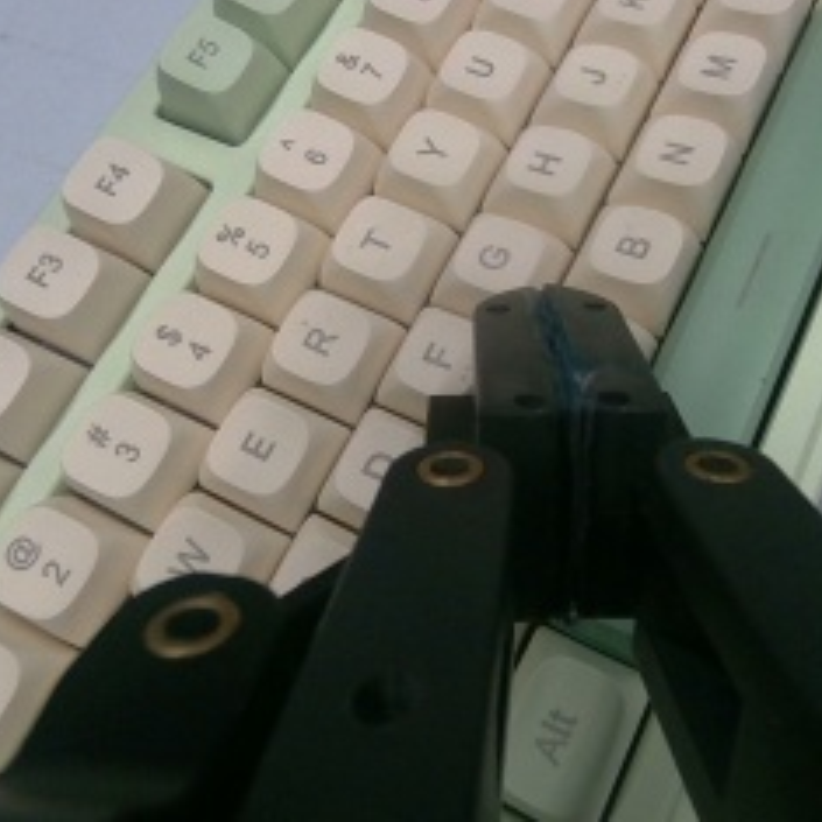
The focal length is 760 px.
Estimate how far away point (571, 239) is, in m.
0.12
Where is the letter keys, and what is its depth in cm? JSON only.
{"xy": [390, 246], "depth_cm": 12.2}
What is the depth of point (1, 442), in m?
0.12
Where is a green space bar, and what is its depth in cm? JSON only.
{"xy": [788, 208], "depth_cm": 11.7}
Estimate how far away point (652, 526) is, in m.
0.08
